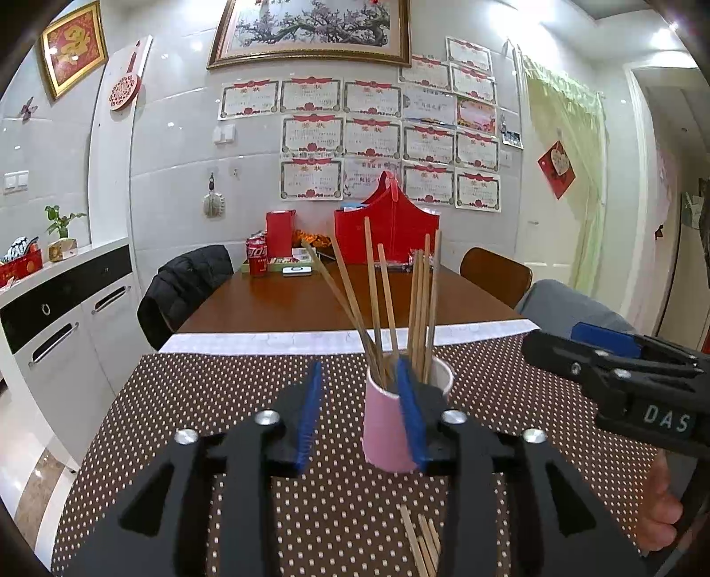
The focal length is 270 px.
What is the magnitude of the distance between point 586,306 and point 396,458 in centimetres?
63.1

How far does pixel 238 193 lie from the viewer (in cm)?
107.4

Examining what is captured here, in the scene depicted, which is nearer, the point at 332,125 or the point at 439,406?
the point at 439,406

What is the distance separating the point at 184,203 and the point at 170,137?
355 mm

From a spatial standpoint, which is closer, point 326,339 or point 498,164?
point 326,339

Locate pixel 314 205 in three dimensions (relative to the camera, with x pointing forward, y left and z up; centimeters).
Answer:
(114.8, 18.9, 40.2)

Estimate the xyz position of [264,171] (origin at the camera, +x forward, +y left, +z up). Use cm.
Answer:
(106.1, 40.6, 55.0)

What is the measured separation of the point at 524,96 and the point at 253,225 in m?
1.676

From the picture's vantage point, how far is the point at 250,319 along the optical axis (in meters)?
0.568

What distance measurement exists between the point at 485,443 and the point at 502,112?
1631 millimetres

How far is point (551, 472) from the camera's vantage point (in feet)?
0.166

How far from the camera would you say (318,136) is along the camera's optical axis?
3.413 feet

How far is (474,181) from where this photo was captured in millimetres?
1202

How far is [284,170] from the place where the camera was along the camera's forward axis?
3.518 ft

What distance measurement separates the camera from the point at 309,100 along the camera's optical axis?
96.9 centimetres

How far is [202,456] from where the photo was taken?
6.0cm

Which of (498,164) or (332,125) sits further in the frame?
(498,164)

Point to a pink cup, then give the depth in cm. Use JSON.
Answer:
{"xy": [387, 428], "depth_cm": 22.3}
